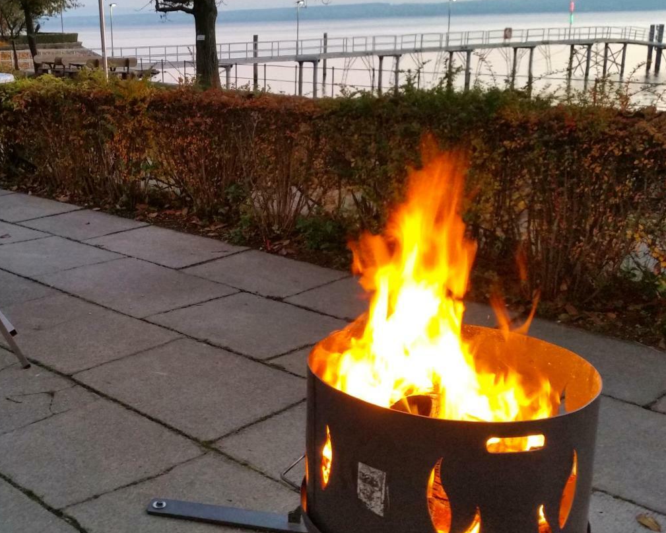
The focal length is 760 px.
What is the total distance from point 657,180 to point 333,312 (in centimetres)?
195

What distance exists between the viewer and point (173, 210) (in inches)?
279

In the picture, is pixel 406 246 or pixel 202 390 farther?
pixel 202 390

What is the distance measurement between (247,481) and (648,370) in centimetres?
212

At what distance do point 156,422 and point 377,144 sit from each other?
2625 millimetres

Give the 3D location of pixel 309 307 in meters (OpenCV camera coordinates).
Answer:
(-0.15, 0.25, 4.64)

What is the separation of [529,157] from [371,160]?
1176mm

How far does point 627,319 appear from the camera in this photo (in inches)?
171

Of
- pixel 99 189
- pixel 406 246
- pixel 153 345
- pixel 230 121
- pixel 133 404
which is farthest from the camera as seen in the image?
pixel 99 189

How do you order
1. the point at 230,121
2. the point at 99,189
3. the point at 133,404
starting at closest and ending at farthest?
the point at 133,404
the point at 230,121
the point at 99,189

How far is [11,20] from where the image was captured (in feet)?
130

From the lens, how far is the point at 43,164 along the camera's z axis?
803 cm

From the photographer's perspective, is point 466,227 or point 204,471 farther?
point 466,227

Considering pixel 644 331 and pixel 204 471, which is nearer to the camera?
pixel 204 471

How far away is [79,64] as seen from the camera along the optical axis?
24339 millimetres

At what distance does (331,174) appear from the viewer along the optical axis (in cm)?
561

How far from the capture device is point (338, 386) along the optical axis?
6.91 ft

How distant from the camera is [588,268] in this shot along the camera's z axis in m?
4.43

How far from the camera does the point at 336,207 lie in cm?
572

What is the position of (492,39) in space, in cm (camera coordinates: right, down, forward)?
(1277, -1810, 6036)

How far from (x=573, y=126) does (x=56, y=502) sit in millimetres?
3213

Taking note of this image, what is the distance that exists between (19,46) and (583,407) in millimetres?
53456

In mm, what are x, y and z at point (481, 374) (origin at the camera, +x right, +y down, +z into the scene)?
(436, 316, 2223)
